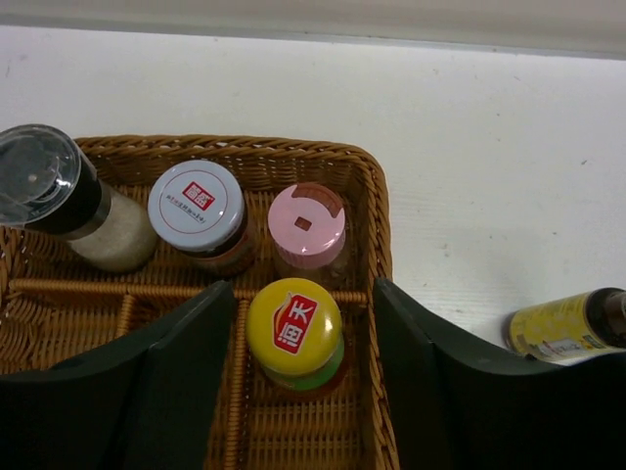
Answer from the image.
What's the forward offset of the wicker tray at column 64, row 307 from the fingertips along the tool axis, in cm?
7.9 cm
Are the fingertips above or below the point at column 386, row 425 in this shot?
above
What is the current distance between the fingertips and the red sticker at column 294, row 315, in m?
0.019 m
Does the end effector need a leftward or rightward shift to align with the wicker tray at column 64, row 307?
left
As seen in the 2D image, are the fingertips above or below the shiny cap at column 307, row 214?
below
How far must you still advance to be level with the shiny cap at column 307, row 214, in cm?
7.9 cm
